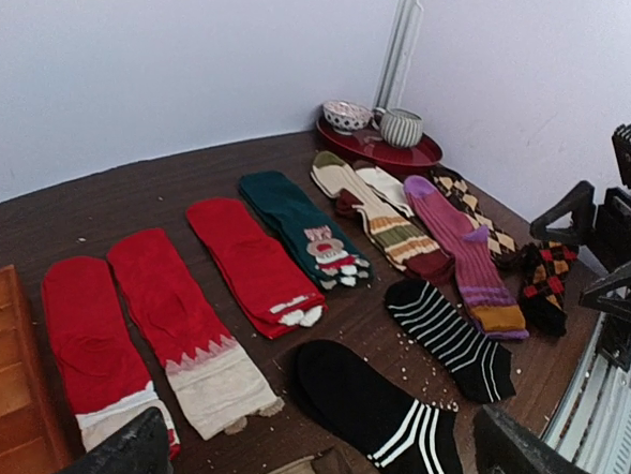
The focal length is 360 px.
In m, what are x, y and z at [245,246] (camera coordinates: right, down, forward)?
(-0.087, 0.011, 0.445)

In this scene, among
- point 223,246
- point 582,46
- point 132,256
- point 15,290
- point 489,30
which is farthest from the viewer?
point 489,30

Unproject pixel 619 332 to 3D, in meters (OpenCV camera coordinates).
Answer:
(0.482, 0.148, 0.415)

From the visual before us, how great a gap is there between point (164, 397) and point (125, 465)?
0.812 feet

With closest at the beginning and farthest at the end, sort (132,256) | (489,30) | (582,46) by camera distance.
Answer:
1. (132,256)
2. (582,46)
3. (489,30)

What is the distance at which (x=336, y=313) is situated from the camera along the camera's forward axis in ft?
1.30

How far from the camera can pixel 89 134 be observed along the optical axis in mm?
511

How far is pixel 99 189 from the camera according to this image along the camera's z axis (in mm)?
508

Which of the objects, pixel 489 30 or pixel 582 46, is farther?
pixel 489 30

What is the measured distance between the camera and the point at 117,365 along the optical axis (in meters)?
0.28

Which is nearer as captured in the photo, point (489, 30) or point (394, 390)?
point (394, 390)

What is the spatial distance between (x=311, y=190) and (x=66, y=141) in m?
0.43

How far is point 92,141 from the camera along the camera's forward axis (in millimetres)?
521

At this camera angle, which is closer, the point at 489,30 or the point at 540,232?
the point at 540,232

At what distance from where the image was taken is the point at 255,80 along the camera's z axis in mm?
676

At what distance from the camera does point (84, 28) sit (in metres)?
0.41

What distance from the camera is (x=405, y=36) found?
2.729 ft

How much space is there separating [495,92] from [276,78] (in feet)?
1.61

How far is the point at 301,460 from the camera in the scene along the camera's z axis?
25.6cm

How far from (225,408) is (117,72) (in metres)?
0.53

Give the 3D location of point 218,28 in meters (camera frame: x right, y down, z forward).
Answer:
(-0.175, -0.375, 0.559)

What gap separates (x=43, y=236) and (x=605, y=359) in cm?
82.6

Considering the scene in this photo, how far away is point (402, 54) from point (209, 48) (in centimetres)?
53.0
